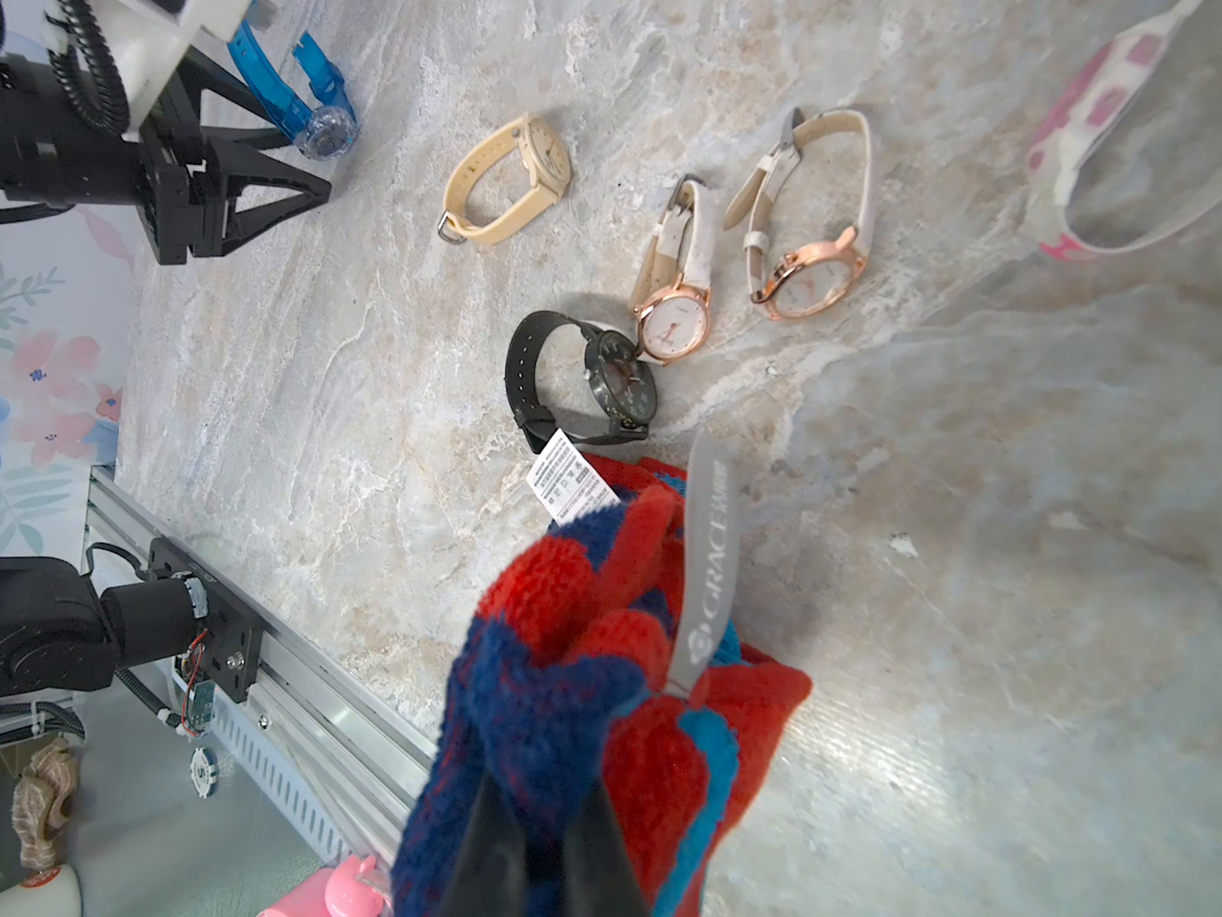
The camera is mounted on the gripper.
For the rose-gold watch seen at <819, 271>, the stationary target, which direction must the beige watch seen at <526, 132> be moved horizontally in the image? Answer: right
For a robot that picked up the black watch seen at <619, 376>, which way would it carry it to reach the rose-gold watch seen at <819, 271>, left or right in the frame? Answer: right
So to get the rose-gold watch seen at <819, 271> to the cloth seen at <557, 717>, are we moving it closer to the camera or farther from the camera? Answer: closer
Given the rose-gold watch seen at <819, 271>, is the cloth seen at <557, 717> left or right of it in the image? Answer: left
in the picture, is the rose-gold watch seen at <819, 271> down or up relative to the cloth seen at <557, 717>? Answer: up
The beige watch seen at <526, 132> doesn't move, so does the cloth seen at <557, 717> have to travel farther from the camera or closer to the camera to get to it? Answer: farther
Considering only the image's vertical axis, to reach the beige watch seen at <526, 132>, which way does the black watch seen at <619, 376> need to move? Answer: up
